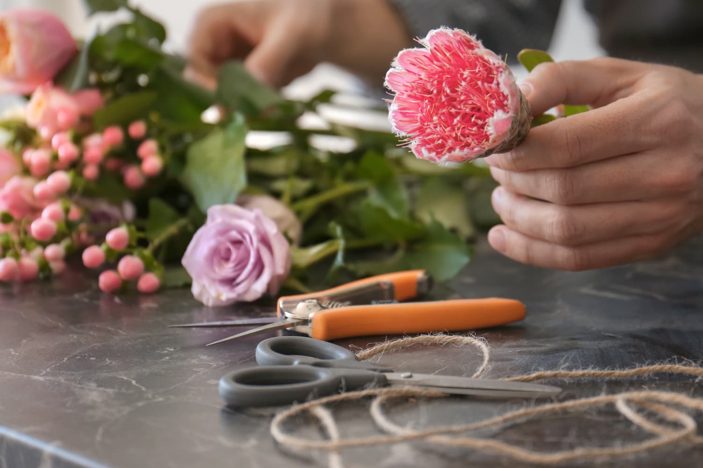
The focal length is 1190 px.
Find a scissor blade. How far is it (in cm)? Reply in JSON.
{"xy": [473, 385], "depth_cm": 52.5}
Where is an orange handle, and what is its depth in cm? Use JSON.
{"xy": [415, 317], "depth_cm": 61.1}
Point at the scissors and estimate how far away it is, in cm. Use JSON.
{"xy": [374, 313], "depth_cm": 60.7}
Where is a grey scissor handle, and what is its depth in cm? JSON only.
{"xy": [297, 373], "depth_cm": 53.8}
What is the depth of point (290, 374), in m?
0.54
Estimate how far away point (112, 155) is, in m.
0.77
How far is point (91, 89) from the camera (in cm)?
76.6
